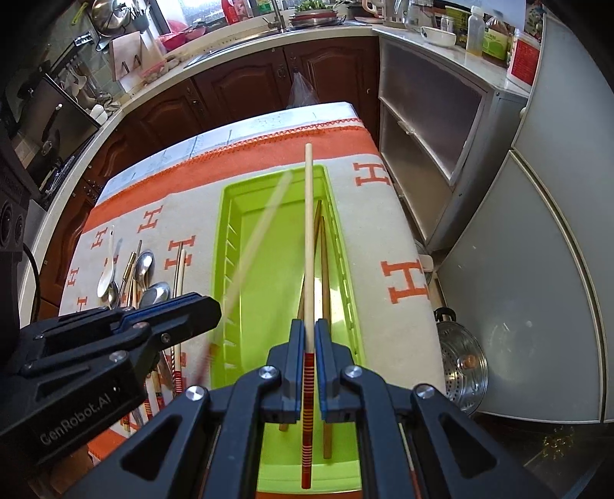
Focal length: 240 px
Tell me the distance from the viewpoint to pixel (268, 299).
22.5 centimeters.

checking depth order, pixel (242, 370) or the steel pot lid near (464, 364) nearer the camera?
Pixel (242, 370).

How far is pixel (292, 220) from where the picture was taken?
26.0 centimeters.

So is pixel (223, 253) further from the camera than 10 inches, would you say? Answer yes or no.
No.

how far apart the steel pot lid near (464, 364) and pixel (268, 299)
56.2 centimeters.

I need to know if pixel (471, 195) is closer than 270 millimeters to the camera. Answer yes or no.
No.

